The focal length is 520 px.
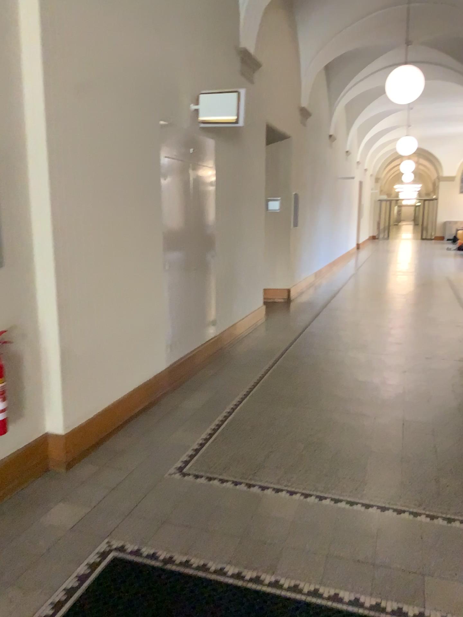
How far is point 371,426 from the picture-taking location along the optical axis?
3.66 m

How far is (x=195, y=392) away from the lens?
4391 millimetres

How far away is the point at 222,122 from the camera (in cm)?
449

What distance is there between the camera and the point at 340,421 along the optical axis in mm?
3748

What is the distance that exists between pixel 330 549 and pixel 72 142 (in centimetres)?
257

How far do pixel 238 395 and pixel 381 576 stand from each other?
225 centimetres

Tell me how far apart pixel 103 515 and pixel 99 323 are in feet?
4.11

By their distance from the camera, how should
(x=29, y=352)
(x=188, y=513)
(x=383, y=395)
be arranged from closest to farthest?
(x=188, y=513) < (x=29, y=352) < (x=383, y=395)

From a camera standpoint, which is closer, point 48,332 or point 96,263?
point 48,332

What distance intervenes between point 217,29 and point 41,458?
413cm

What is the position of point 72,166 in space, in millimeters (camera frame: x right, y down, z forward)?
(-932, -798, 3041)

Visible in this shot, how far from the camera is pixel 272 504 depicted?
8.87 ft

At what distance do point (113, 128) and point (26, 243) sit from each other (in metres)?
1.10

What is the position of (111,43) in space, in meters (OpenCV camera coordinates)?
(-0.76, -1.63, 3.26)

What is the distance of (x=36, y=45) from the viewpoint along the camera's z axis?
2705 millimetres

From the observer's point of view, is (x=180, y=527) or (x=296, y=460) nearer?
(x=180, y=527)

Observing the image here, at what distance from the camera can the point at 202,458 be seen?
3199mm

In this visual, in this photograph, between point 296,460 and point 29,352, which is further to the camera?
point 296,460

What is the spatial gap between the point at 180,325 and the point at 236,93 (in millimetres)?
2090

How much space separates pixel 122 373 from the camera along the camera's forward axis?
372cm

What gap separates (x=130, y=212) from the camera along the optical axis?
3.66 m

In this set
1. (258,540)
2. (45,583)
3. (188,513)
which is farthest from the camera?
(188,513)

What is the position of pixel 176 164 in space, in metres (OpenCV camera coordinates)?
(-0.46, -1.15, 4.32)
